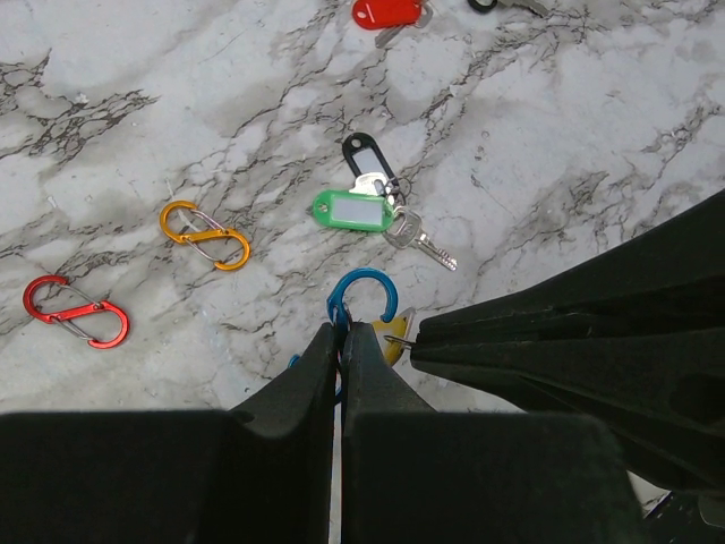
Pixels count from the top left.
Input: A list of the two items meant to run from right to left was accidentally written left to right. Which item heads that mistaken list, the orange clip at <220, 231> or the blue clip at <338, 314>?
Output: the orange clip
Input: With a dark bar growing down from the image's top, would the blue clip at <338, 314> stay uncovered longer than the green key at <335, 209>?
Output: yes
Input: If the orange clip at <220, 231> were put where the blue clip at <338, 314> is and the blue clip at <338, 314> where the orange clip at <220, 231> is, would the blue clip at <338, 314> be moving away from the camera?
Output: yes
Input: If the robot grabbed the blue clip at <338, 314> when it meant to grab the orange clip at <220, 231>, did it err to the left or right?
Output: right
